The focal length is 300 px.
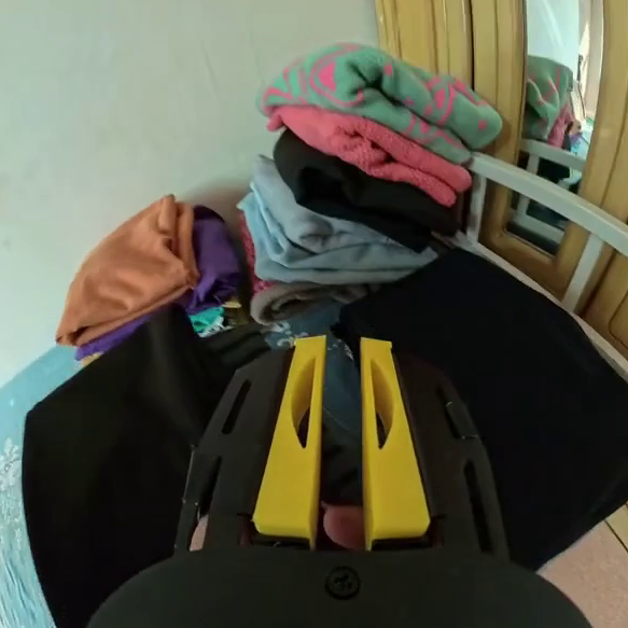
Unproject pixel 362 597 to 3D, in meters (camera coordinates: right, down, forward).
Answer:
(0.007, 0.047, 0.036)

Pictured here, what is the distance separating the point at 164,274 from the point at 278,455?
43.0cm

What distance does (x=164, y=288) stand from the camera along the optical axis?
1.392 ft

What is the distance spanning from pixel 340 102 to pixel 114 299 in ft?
1.39

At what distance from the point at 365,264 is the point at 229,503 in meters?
0.43

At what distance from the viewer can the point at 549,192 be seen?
35.0cm

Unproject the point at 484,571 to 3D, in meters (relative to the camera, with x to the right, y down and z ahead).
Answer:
(0.030, 0.046, 0.036)

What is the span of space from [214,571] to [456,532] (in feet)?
0.17

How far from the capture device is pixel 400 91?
308 mm

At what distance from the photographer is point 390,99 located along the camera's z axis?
32.5 cm

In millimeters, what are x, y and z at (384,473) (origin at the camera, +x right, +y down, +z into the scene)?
(16, 38, 65)

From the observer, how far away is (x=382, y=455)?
69 mm

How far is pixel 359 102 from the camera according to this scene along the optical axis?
12.27 inches

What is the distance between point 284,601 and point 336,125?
418mm

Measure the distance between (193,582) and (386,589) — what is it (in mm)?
35

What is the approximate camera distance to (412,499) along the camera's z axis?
0.191 ft

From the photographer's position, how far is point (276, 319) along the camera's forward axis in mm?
483

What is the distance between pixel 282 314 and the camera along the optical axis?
48.4 cm
